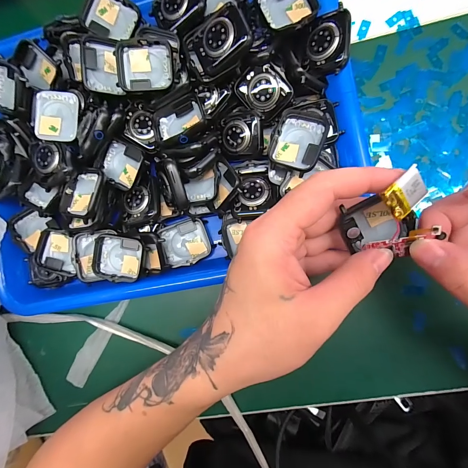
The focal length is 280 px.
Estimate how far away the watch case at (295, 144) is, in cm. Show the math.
Opposite edges: (308, 111), (288, 170)
True size ≈ 4.7 cm
Size in the image = √((308 - 288)² + (170 - 111)²) = 62 px
Distance from the camera = focal length × true size / size in the image = 280 × 4.7 / 62 = 21.2 cm
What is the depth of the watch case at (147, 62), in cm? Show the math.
Opposite edges: (117, 65), (173, 65)
True size ≈ 4.3 cm
Size in the image = 173 - 117 = 56 px
Distance from the camera = focal length × true size / size in the image = 280 × 4.3 / 56 = 21.5 cm
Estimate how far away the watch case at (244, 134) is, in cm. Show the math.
Opposite edges: (241, 109), (241, 159)
True size ≈ 4.2 cm
Size in the image = 159 - 109 = 50 px
Distance from the camera = focal length × true size / size in the image = 280 × 4.2 / 50 = 23.5 cm
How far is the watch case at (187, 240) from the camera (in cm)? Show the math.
Opposite edges: (162, 252), (208, 236)
True size ≈ 4.2 cm
Size in the image = √((208 - 162)² + (252 - 236)²) = 49 px
Distance from the camera = focal length × true size / size in the image = 280 × 4.2 / 49 = 24.0 cm
